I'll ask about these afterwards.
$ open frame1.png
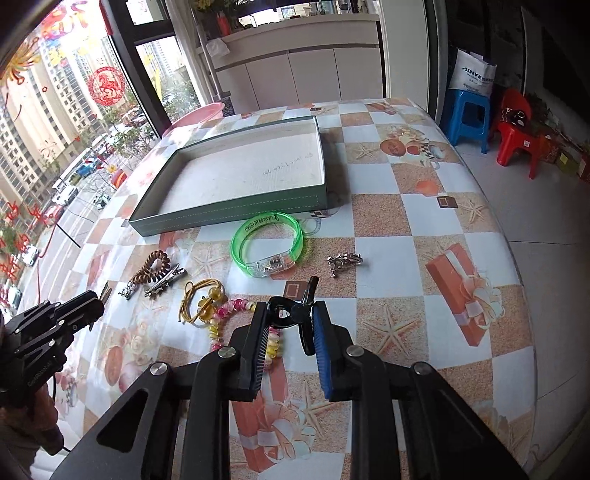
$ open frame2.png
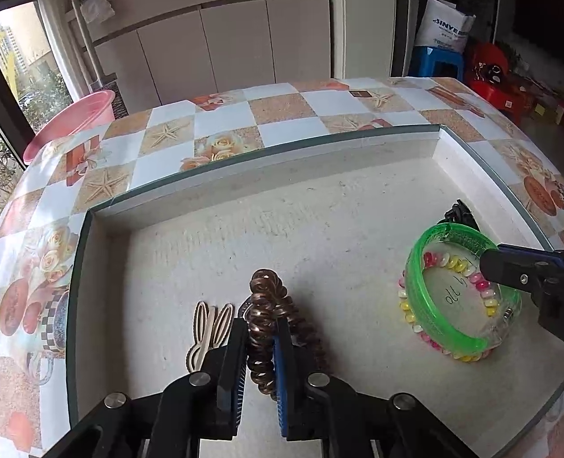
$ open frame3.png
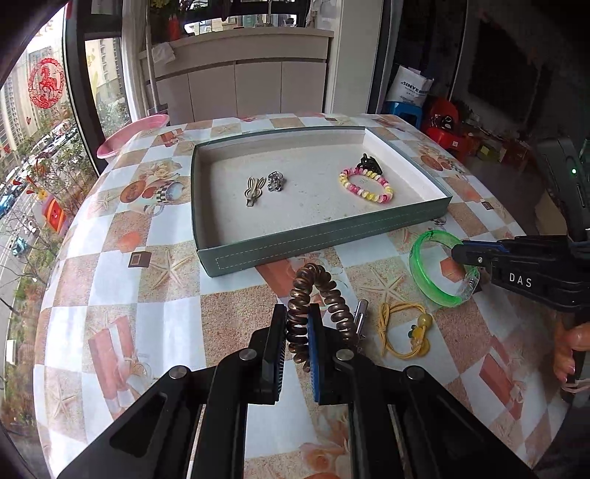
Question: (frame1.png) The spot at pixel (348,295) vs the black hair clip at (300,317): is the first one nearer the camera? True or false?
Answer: False.

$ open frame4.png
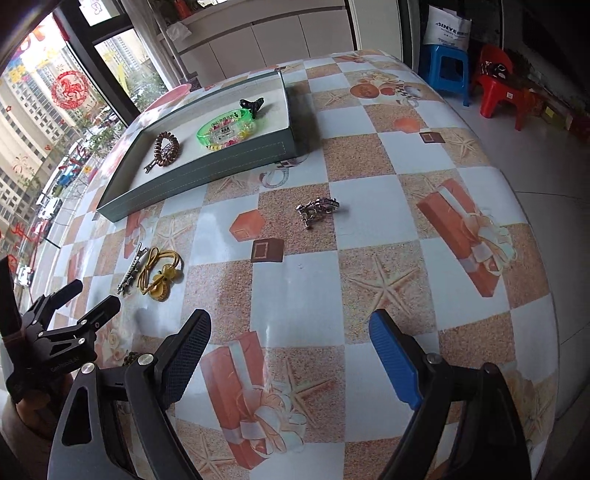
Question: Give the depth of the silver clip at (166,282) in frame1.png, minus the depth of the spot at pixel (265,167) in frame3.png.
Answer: -5.8 cm.

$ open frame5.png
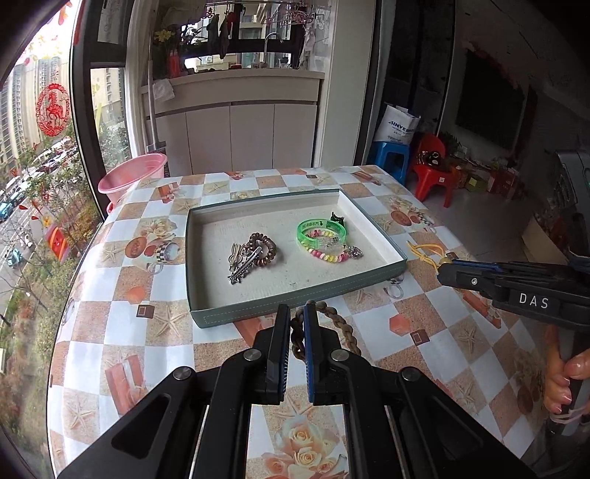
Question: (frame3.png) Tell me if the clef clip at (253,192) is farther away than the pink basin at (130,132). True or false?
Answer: False.

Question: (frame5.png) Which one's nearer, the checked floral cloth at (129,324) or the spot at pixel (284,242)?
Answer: The checked floral cloth at (129,324).

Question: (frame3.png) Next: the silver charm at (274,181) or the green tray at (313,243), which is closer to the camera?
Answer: The green tray.

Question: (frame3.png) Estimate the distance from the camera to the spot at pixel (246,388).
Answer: ~6.3 cm.

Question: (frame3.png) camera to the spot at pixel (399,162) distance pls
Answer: ~30.2 cm.

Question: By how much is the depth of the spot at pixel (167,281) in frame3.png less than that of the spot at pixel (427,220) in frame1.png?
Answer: 3.2 cm.

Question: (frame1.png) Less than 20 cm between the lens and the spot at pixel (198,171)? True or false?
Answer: False.

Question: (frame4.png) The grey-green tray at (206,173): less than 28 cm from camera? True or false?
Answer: True.

